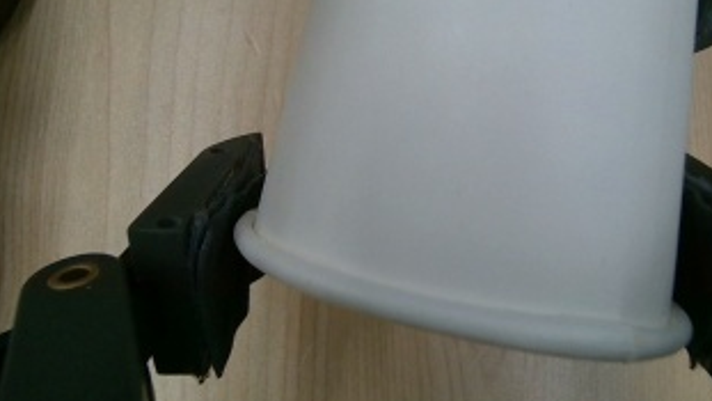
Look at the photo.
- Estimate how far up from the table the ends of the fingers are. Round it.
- 5 cm
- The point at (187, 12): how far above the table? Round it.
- 0 cm
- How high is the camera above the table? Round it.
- 16 cm
